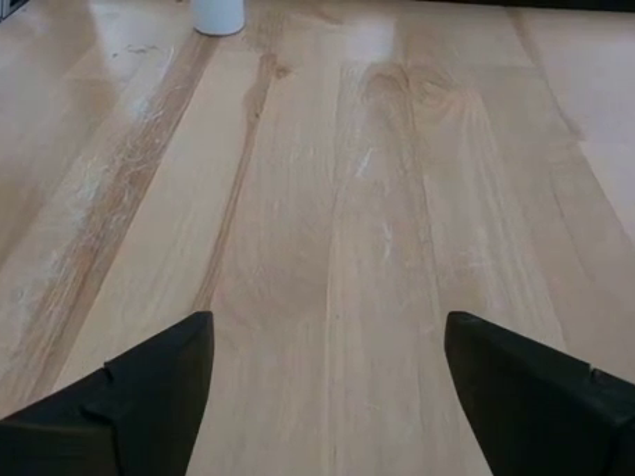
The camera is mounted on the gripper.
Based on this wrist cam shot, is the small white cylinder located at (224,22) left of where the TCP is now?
Yep.
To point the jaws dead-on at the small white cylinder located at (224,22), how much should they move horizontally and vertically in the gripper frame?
5.7 cm left, 10.1 cm up.
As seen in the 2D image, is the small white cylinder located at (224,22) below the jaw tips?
Nope.
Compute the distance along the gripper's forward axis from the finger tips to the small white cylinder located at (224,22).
Around 28.7 cm.
